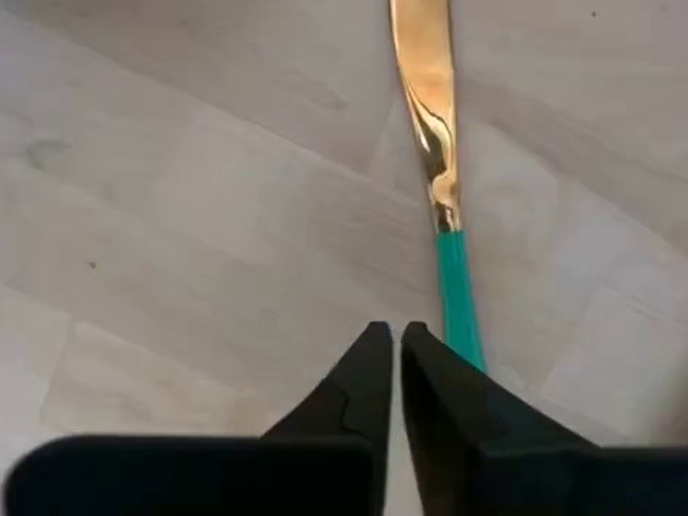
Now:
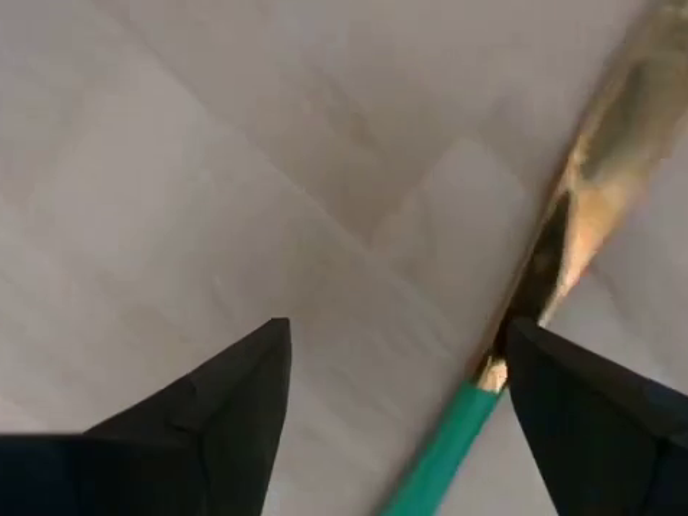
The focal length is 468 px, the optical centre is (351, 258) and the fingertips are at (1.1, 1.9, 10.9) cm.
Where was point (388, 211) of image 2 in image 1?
[372, 146]
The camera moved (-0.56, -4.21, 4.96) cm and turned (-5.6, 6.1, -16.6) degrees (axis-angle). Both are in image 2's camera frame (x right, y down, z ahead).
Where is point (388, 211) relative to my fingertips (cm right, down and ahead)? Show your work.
In image 1: (372, 146)
Lens distortion: small
Without the rotation = (372, 146) rotated by (5.6, -6.1, 16.6) degrees = (361, 101)
Shift in y = 101 − 211 = -110 px
Pixels from centre = 101 − 258 = -157 px
Depth = (focal length × move down − pixels from centre × move ahead) ÷ shift = (468 × (-4.21) − (-157) × 4.96) ÷ (-110) = (-1970.28 − (-778.72)) ÷ (-110) = -1191.56 ÷ (-110) = 10.8 cm
Right of the camera = (x − centre x) × depth ÷ focal length = (388 − 351) × 10.8 ÷ 468 = 0.9 cm
Down from the camera = (y − centre y) × depth ÷ focal length = (211 − 258) × 10.8 ÷ 468 = -1.1 cm
Offset = (right, down, depth) − fingertips = (0.9, -1.1, 10.8) − (1.1, 1.9, 10.9) = (-0.2, -3.0, -0.1) cm
Is that point where the fingertips would close? no
